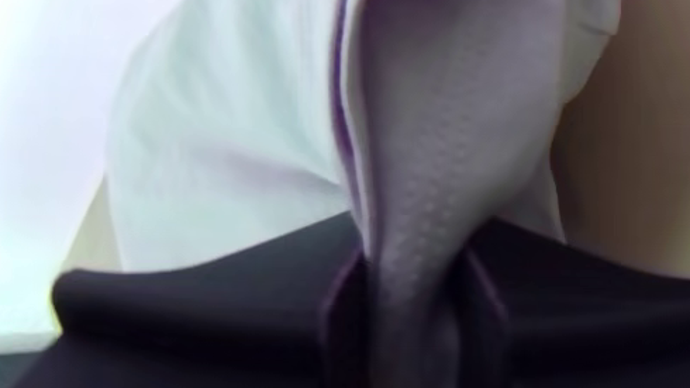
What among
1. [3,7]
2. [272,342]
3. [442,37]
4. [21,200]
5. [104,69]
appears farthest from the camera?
[21,200]

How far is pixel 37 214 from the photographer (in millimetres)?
510

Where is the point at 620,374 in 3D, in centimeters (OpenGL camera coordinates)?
(2.4, -1.9, -3.8)

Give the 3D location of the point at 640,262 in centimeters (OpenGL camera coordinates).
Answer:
(8.0, -2.3, -11.6)

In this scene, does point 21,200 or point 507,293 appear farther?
point 21,200

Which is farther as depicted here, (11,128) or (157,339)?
(11,128)

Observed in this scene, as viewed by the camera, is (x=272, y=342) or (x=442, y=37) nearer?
(x=272, y=342)

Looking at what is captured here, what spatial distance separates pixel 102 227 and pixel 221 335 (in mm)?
484

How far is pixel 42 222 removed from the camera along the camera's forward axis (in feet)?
1.753

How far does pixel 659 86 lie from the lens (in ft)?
0.348

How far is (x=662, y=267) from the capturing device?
0.111 metres

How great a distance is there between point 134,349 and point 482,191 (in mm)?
55

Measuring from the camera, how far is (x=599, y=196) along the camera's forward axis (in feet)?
0.401

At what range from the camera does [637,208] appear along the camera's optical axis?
0.377 ft

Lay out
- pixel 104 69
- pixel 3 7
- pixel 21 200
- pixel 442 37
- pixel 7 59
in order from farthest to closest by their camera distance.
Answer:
pixel 21 200 → pixel 104 69 → pixel 7 59 → pixel 3 7 → pixel 442 37

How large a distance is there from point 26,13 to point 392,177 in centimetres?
31.1

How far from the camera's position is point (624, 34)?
4.36 inches

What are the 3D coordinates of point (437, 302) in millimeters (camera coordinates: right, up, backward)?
(15, -19, -80)

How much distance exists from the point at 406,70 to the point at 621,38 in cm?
7.9

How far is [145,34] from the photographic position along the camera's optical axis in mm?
317

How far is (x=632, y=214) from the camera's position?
4.56 inches

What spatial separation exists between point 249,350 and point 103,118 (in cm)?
40.9
